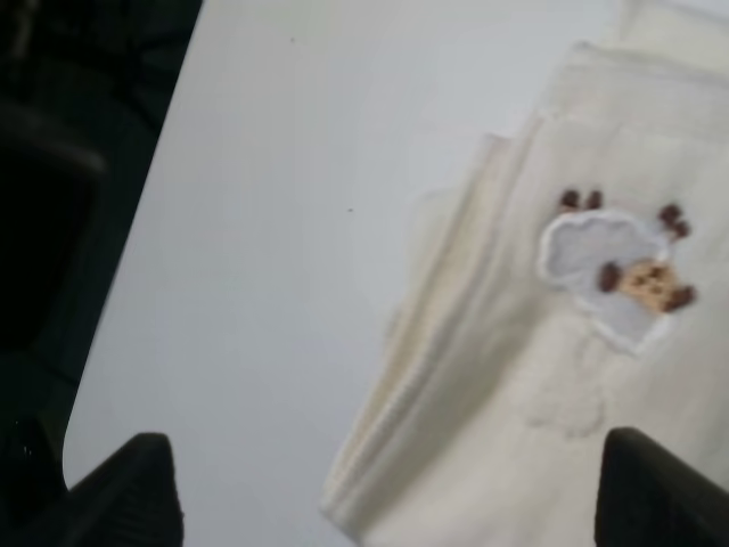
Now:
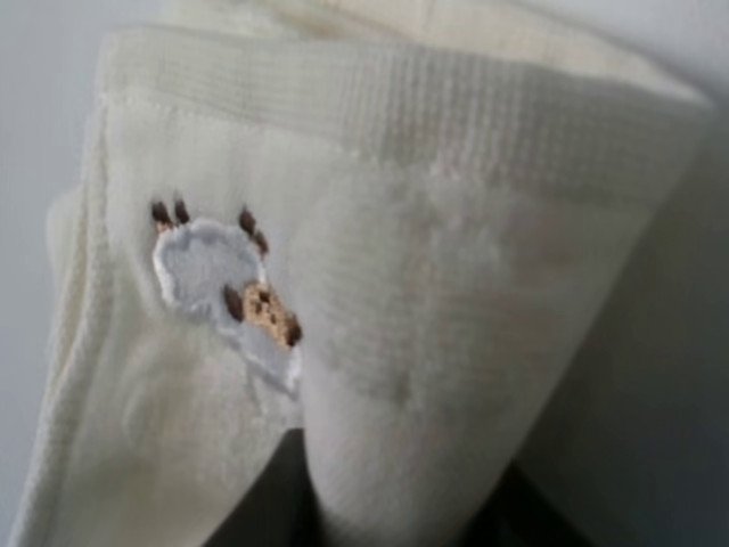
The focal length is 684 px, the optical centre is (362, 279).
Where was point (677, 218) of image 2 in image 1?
out of view
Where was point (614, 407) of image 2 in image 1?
out of view
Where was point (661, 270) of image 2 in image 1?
out of view
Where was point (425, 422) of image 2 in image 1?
out of view
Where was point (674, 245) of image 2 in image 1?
out of view
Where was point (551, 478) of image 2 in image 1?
out of view
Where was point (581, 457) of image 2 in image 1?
out of view
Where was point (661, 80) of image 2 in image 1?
out of view
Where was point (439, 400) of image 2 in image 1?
out of view
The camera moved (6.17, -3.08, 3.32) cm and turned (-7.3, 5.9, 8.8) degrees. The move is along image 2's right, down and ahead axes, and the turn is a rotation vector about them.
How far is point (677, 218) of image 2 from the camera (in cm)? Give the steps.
In image 1: out of view, so can't triangulate
Depth ≈ 9.1 cm
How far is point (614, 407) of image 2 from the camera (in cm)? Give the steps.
In image 1: out of view, so can't triangulate
Depth ≈ 9.9 cm
